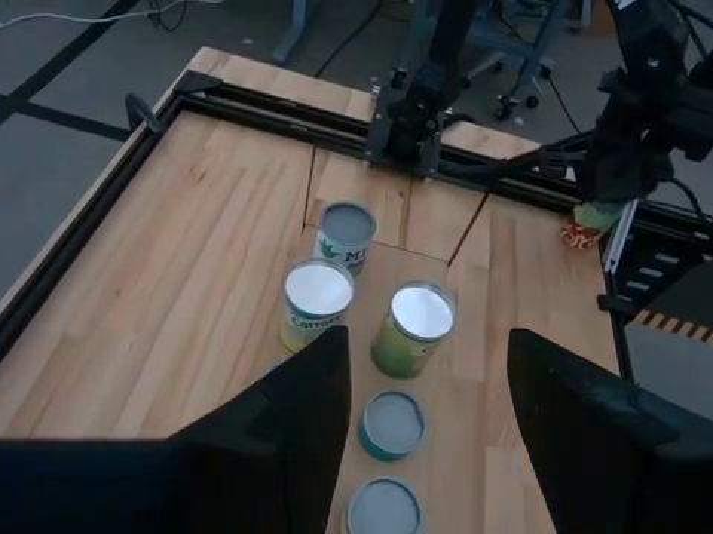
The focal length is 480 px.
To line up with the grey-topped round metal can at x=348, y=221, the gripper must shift left.
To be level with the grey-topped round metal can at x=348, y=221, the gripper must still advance 0.433 meters.
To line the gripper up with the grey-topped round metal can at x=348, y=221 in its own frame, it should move 0.065 meters to the left and 0.077 meters down.
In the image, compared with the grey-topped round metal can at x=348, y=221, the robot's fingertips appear lower.
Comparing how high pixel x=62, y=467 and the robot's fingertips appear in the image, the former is lower.
